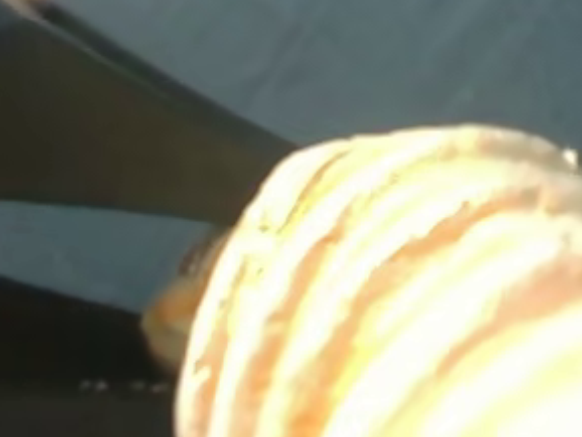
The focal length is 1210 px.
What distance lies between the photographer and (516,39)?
430 mm

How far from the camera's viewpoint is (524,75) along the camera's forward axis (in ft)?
1.384

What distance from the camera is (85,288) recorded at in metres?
0.561

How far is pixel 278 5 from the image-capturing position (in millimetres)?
531

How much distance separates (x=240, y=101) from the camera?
525mm

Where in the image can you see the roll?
[538, 407]

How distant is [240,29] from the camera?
54.4 centimetres

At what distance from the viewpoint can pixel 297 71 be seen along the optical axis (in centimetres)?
50.7

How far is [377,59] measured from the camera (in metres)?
0.476
